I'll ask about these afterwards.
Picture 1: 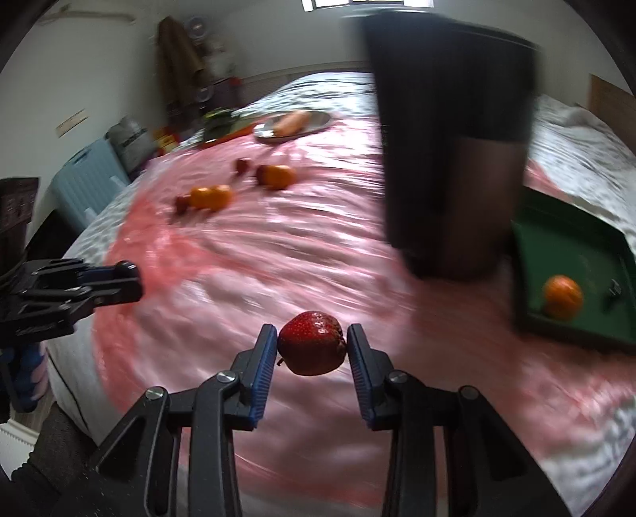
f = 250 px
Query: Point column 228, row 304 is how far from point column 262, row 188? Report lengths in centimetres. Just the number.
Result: 21.5
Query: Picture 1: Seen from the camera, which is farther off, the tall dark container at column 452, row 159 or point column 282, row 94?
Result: point column 282, row 94
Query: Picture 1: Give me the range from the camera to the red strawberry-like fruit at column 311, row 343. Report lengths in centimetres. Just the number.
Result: 10.8
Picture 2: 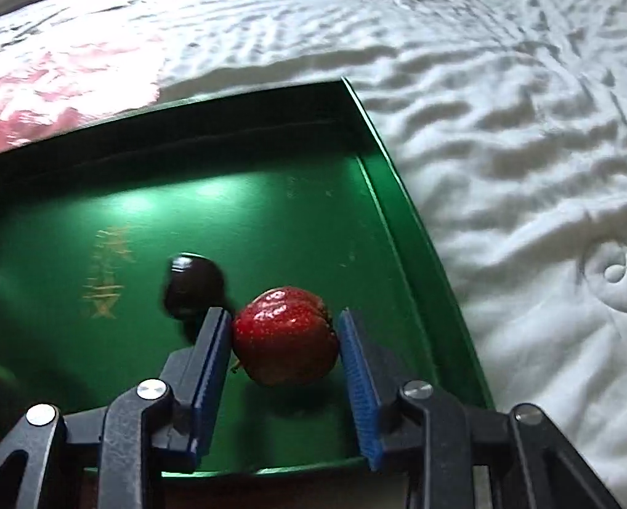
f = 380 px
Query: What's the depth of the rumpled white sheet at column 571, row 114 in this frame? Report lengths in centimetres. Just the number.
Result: 22.9
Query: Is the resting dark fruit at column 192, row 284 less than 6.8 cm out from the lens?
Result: no
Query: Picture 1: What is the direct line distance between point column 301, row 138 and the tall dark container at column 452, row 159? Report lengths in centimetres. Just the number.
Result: 39.1
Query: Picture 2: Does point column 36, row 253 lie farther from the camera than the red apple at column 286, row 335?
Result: yes
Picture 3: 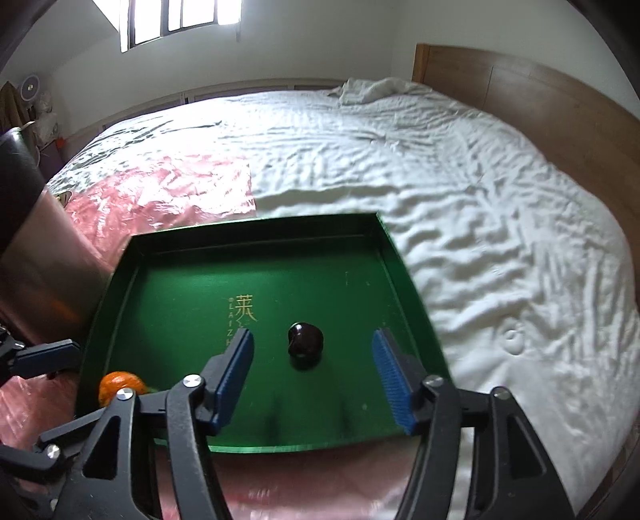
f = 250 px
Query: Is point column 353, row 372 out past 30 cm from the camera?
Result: no
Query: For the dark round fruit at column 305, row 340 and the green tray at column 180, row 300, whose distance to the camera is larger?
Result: green tray
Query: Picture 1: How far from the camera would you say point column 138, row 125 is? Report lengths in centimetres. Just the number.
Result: 116.9
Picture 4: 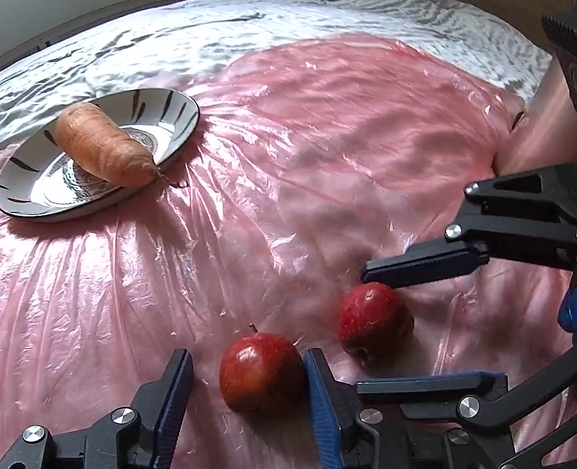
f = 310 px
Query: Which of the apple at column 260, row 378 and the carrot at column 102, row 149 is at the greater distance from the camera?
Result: carrot
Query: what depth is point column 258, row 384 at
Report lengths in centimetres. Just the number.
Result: 9.5
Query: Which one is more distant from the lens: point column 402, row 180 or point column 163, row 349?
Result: point column 402, row 180
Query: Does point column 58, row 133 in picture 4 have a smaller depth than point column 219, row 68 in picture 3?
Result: yes
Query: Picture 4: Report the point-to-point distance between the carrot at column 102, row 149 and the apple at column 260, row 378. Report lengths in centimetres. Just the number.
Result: 15.8
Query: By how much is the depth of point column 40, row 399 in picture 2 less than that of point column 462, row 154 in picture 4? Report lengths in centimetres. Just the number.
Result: 10.0
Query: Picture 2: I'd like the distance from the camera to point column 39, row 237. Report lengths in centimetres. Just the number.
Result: 19.9
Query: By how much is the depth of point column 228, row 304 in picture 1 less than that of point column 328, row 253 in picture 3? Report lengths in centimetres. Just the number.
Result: 6.7
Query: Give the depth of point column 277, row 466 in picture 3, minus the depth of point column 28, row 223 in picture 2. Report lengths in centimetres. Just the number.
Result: -8.6
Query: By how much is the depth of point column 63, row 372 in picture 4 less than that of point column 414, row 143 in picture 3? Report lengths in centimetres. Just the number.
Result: 44.1
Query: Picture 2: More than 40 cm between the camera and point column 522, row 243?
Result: no
